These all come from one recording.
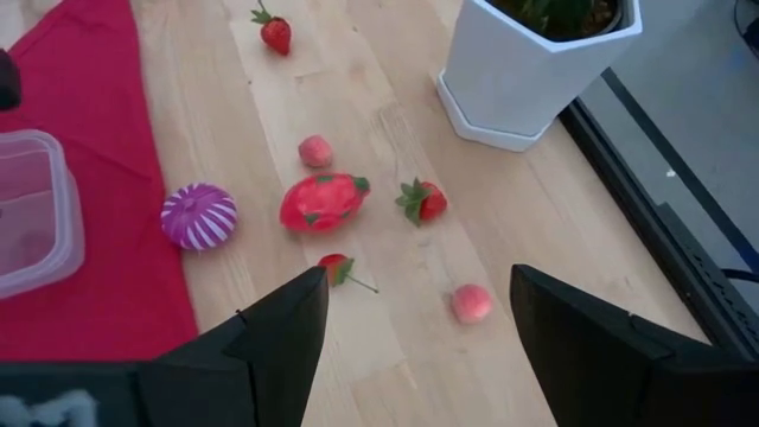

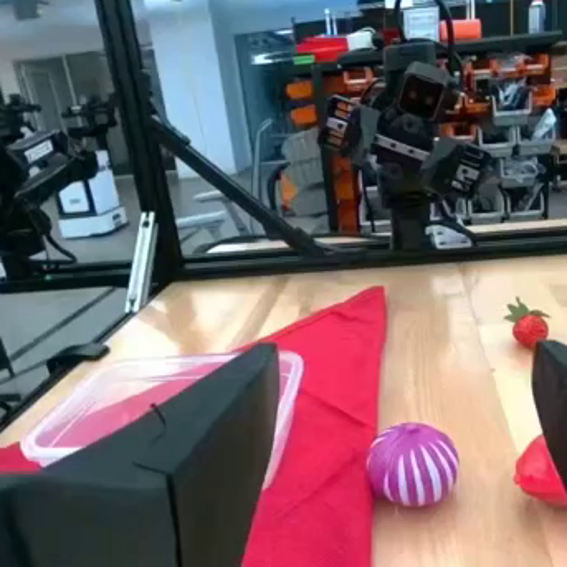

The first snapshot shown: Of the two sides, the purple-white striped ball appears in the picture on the left.
